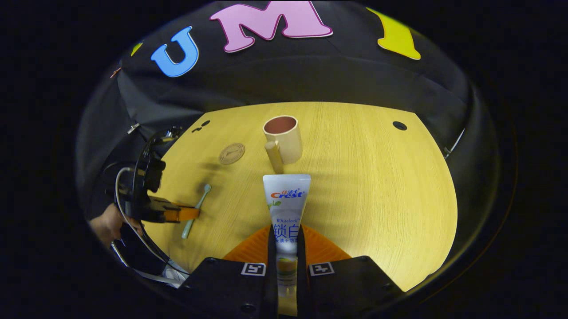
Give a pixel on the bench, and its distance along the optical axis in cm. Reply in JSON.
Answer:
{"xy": [377, 186], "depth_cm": 26.4}

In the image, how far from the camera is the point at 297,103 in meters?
0.568

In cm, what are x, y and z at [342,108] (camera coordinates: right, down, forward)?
(22.5, -24.4, 48.4)

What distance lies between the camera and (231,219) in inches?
11.01

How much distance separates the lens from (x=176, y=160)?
48.8 cm

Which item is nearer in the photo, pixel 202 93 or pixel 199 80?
pixel 199 80

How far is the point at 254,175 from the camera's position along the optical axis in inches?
13.90

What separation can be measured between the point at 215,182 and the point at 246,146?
16.0 cm

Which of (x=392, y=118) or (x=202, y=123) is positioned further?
(x=202, y=123)

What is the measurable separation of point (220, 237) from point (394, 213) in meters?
0.377

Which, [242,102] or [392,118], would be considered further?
[242,102]

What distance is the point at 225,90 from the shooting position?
0.539m

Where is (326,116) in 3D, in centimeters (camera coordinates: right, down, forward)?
(14.8, -18.8, 46.4)

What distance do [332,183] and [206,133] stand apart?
1.881 ft

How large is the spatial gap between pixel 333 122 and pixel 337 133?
0.066 meters

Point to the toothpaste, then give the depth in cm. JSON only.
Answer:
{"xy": [286, 199], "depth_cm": 12.3}

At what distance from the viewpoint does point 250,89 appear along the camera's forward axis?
1.727ft

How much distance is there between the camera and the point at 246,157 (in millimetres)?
404

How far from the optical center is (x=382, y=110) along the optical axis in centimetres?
44.0

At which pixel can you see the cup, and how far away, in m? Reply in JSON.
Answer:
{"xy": [284, 138], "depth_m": 0.292}
